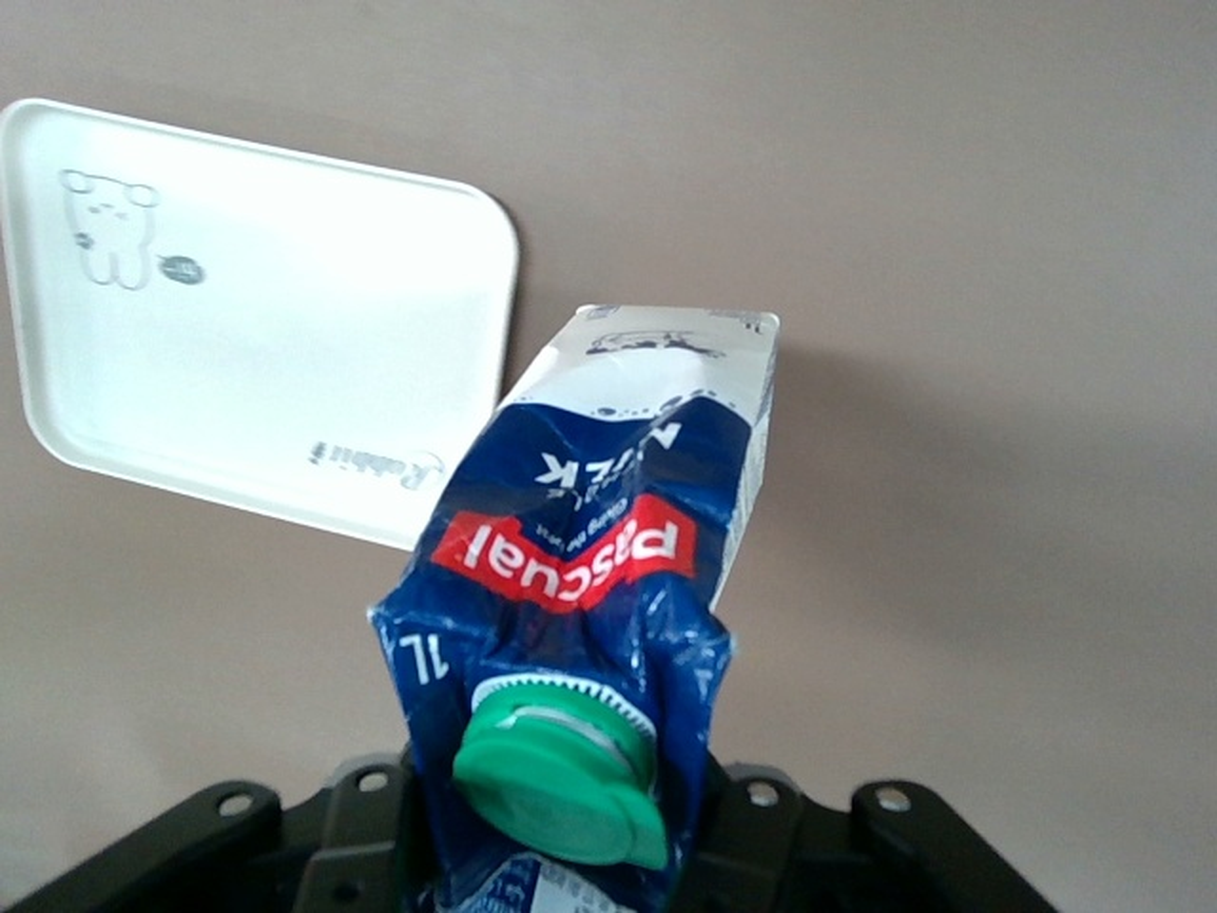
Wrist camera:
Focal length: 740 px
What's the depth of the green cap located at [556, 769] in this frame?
105 mm.
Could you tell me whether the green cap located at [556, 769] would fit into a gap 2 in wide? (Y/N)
Y.
